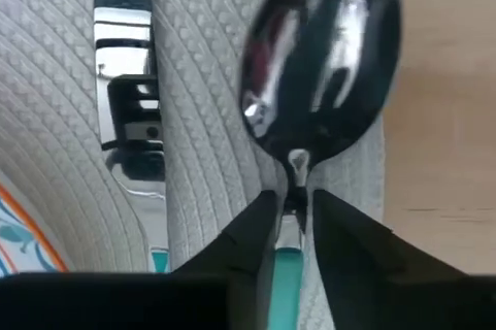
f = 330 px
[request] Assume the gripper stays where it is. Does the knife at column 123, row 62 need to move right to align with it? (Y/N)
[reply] Y
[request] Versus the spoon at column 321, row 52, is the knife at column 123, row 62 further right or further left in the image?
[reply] left
